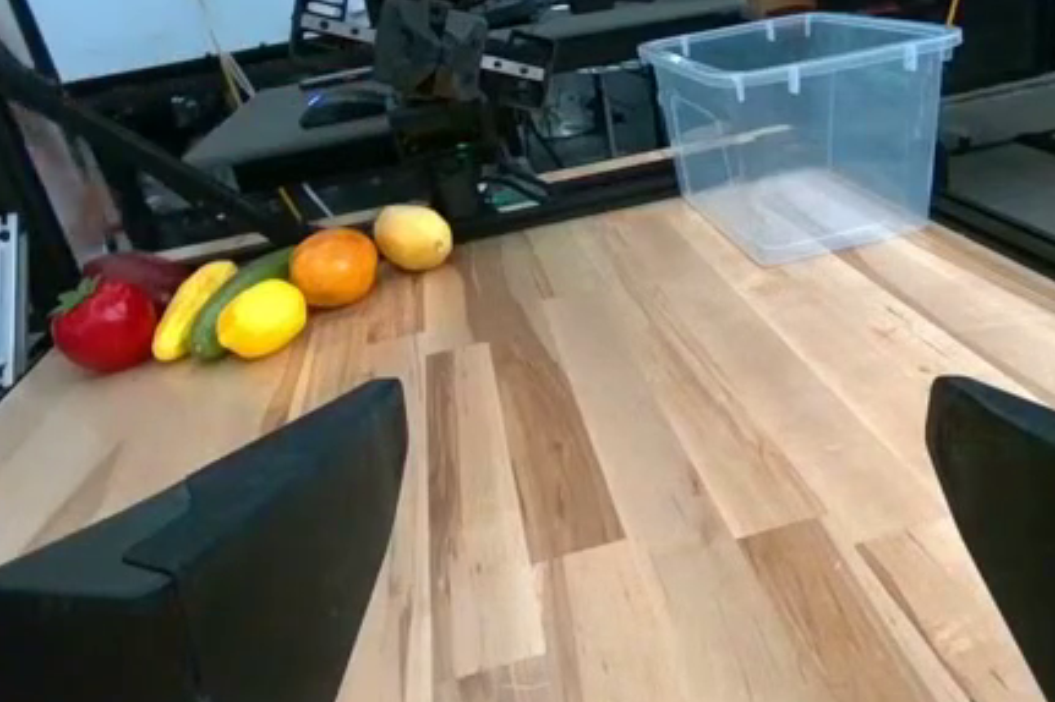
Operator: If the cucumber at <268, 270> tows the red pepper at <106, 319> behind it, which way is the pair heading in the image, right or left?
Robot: right
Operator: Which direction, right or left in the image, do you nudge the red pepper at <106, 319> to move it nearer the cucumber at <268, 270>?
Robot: right
